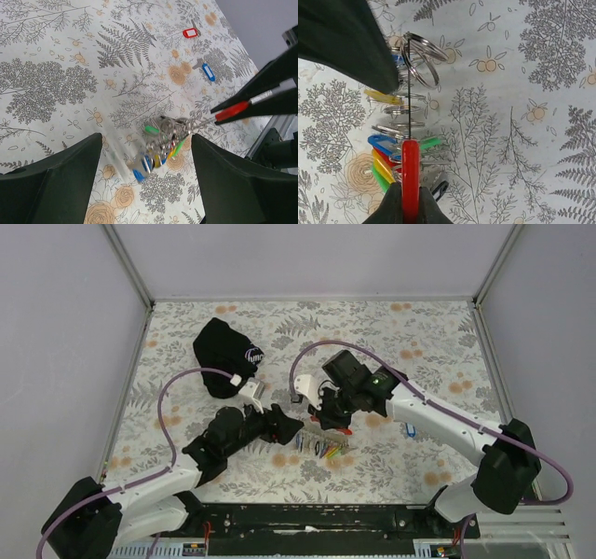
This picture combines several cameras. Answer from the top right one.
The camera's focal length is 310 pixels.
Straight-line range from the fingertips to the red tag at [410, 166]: 46 mm.
